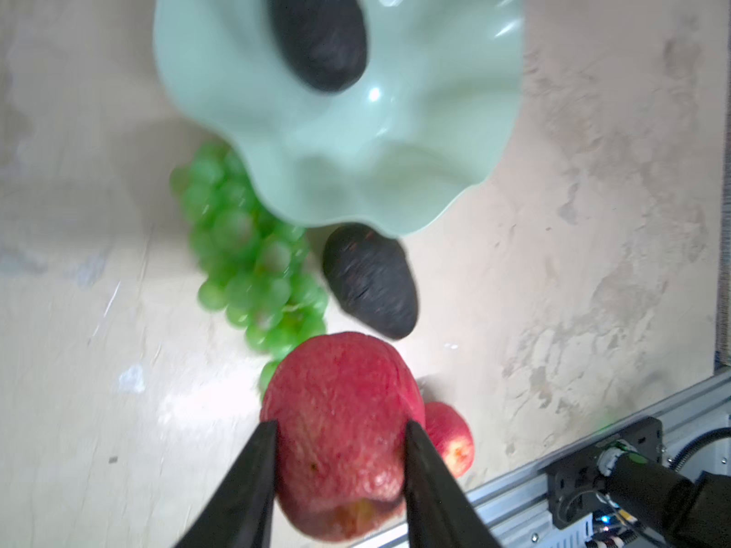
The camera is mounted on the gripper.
Need to know how much deeper the point at (113,133) is than the red apple at (340,437).
A: 9.0 cm
B: 13.9 cm
A

Ranking the green grapes at (248,266) and the mint-green fruit bowl at (344,156) by distance from the camera, which comes out farther?
A: the green grapes
B: the mint-green fruit bowl
B

How much distance separates the camera from the point at (680,479)?
A: 33.7 cm
B: 8.8 cm
C: 17.2 cm
A

So how far away from us is the point at (24,490) in this picture?
A: 17.0 cm
B: 8.2 cm
C: 35.4 cm
D: 73.8 cm
A

Where along the depth axis is the point at (81,297), counting from the camera?
A: 17.3 cm
B: 37.4 cm
C: 11.7 cm
D: 25.4 cm
A

From this vantage point, how far off is the point at (509,426)?
A: 33.5 cm
B: 8.2 cm
C: 16.6 cm
D: 67.6 cm
A

In the actual world, the mint-green fruit bowl at (344,156) is how far from the green grapes at (248,266)?
A: 1.2 cm
B: 2.6 cm
C: 5.4 cm
D: 11.5 cm
D

